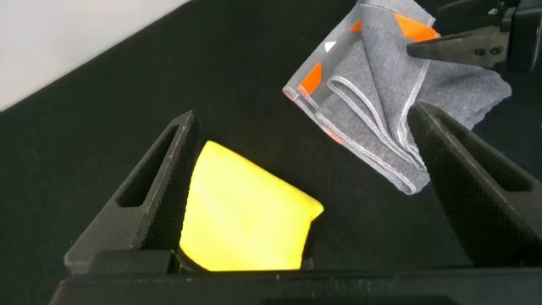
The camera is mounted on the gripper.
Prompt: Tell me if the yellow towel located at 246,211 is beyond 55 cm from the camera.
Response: no

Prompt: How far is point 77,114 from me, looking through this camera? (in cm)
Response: 34.7

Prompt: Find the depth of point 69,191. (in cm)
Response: 31.5

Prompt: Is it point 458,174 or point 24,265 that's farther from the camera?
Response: point 24,265

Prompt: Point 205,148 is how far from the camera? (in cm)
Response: 29.7

